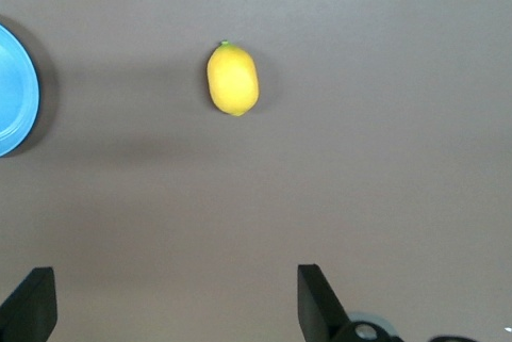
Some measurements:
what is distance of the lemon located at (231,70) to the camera 47.6 cm
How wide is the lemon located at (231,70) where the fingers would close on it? 5.5 cm
